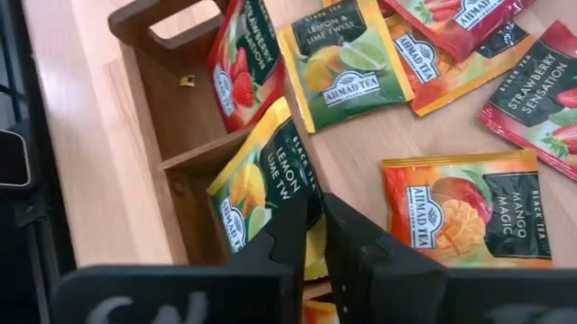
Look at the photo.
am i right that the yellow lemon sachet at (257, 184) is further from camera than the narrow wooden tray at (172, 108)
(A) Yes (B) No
(B)
